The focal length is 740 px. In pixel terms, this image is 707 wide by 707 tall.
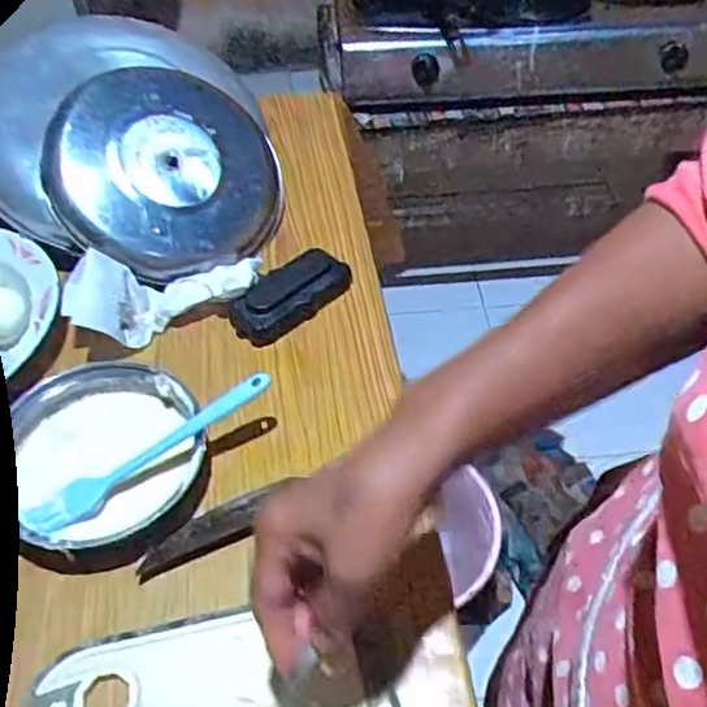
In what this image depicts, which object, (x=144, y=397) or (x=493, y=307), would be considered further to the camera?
(x=493, y=307)

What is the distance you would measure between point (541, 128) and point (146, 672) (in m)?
1.145

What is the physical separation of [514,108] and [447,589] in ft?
3.386

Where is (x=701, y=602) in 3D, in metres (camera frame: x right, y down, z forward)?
(0.109, 0.078, 0.233)

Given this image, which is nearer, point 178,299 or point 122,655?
point 122,655

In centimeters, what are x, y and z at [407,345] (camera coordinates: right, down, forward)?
(12.1, -1.9, 166.1)

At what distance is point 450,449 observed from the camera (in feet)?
1.129

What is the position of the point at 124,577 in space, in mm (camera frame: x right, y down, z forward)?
(-147, 143, 474)

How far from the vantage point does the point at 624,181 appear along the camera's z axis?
4.504ft

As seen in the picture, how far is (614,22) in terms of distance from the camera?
1.253 m

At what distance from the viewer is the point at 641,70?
1261 millimetres

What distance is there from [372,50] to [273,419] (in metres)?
0.906

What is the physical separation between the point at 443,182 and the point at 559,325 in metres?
1.048

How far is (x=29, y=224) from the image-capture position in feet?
2.057

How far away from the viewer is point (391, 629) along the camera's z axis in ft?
1.474

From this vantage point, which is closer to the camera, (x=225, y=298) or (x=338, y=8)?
(x=225, y=298)

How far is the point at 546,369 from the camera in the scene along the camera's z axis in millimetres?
349

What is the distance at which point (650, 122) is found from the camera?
4.260 feet

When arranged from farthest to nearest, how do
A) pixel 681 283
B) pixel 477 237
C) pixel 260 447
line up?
pixel 477 237 > pixel 260 447 > pixel 681 283

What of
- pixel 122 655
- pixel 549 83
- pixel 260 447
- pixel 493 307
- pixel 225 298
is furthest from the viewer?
pixel 493 307

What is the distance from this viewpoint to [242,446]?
1.771ft

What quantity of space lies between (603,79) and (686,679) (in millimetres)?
1226

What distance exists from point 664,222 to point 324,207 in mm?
443
